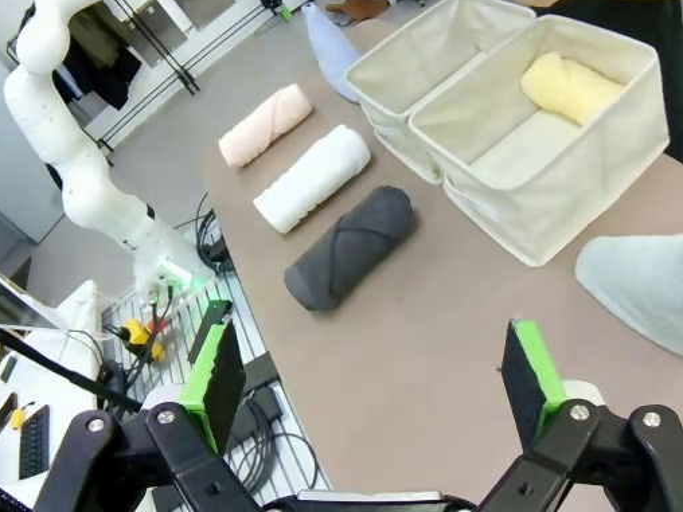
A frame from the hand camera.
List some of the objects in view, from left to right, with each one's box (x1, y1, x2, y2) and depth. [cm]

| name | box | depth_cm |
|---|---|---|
| black keyboard | [19, 404, 50, 480] | 88.7 |
| pink rolled towel | [218, 85, 312, 168] | 101.9 |
| white rolled towel | [254, 125, 371, 234] | 80.0 |
| dark gray rolled towel | [284, 187, 414, 310] | 65.8 |
| light blue towel | [303, 4, 360, 103] | 97.5 |
| beige fabric storage bin | [410, 16, 668, 267] | 47.8 |
| yellow rolled towel | [522, 52, 622, 126] | 65.4 |

